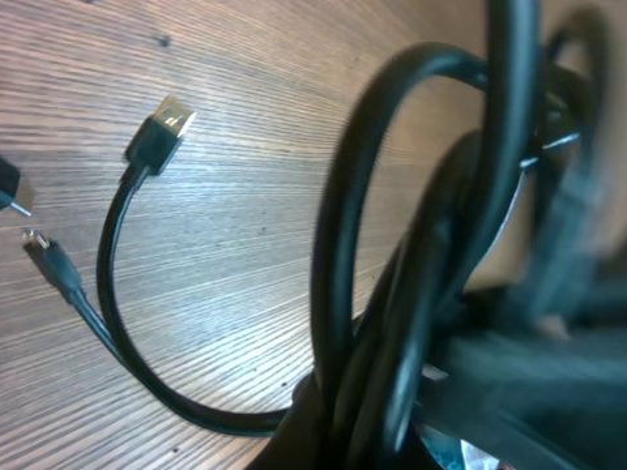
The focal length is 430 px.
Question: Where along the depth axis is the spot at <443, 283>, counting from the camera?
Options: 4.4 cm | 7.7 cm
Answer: 7.7 cm

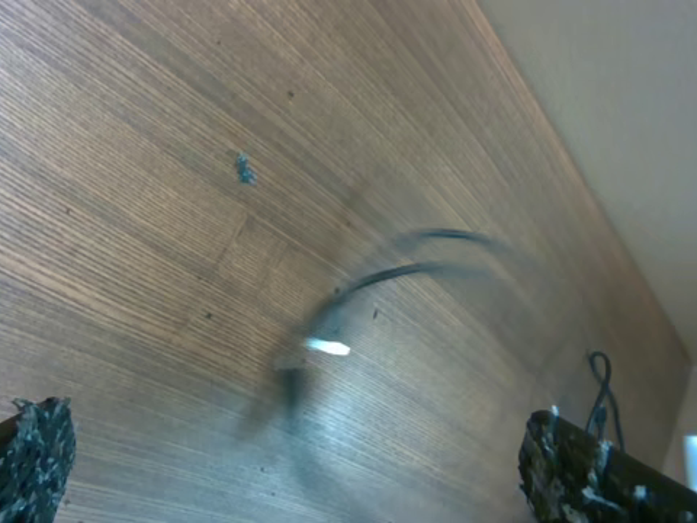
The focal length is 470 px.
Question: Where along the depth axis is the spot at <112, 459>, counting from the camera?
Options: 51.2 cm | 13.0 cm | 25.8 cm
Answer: 25.8 cm

